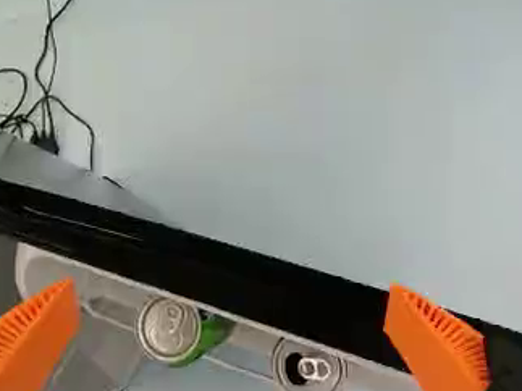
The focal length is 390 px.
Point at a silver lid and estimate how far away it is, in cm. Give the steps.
Pixel: (168, 325)
Endpoints: (139, 320), (198, 340)
Size in the image = √((198 − 139)² + (340 − 320)²) = 62 px
True size ≈ 5.0 cm
Depth = focal length × true size / size in the image = 390 × 5.0 / 62 = 31.5 cm
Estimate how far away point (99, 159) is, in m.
1.193
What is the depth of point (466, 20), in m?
1.046
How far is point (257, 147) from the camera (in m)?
1.097
